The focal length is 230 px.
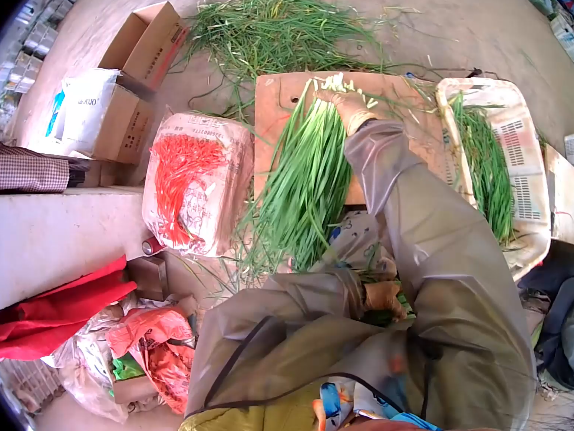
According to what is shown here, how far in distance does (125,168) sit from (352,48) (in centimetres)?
122.1

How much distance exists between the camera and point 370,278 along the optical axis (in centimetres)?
42.2

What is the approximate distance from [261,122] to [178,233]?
0.47 m

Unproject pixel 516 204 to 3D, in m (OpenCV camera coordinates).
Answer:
(0.959, -0.051, 0.583)

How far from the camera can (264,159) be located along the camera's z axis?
0.56m

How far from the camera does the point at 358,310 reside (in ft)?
1.15

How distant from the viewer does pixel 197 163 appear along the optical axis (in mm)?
677

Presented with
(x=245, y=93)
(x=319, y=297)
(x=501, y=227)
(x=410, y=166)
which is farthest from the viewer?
(x=245, y=93)

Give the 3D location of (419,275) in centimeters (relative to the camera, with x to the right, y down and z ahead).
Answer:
(15.8, 7.2, 23.3)

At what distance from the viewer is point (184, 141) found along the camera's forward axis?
0.67 metres

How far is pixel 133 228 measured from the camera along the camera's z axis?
74.0cm

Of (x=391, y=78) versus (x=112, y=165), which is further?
(x=112, y=165)

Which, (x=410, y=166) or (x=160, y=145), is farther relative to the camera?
(x=160, y=145)

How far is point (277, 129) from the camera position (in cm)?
55.1

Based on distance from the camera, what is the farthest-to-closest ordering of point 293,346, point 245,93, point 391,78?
point 245,93
point 391,78
point 293,346

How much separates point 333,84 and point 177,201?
0.60m

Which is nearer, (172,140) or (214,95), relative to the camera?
(172,140)

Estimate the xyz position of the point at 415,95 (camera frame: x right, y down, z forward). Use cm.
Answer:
(34.7, -33.5, 49.1)

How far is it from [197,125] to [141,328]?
0.79 m

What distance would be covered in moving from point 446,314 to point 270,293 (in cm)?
28.3

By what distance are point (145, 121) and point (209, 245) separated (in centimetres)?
72.3

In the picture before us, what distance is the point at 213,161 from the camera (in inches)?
27.17

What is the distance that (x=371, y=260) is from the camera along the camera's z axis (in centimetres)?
41.9
